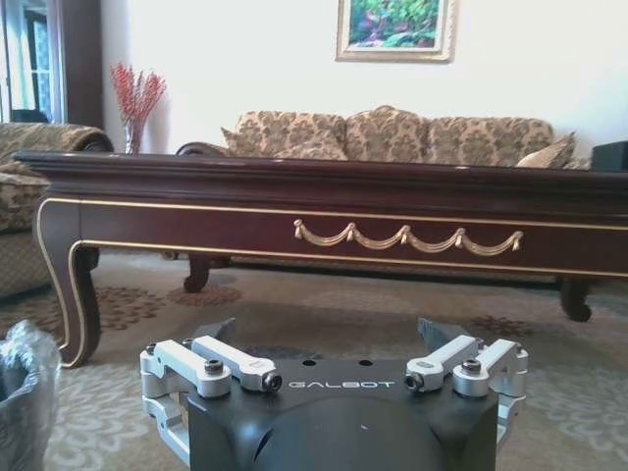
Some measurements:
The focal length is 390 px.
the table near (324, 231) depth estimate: 81 cm.
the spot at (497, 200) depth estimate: 75 cm.
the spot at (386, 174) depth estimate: 75 cm.
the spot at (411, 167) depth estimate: 73 cm.
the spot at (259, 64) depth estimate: 282 cm.
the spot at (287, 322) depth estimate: 130 cm.
